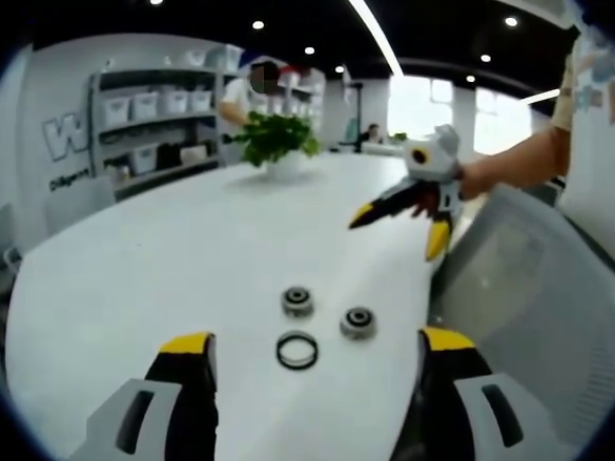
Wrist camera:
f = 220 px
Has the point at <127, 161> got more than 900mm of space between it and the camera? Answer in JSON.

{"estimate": true}

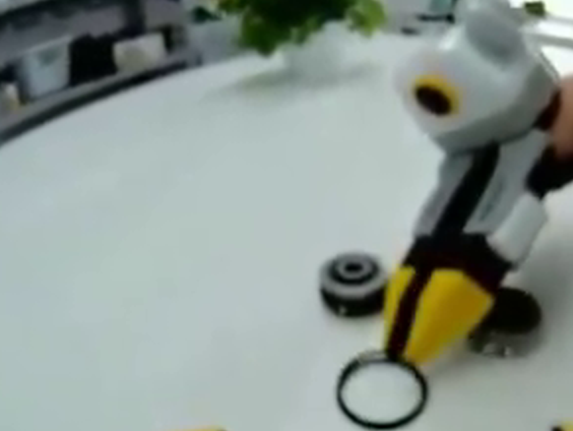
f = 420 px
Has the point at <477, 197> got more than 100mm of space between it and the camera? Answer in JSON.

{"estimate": true}

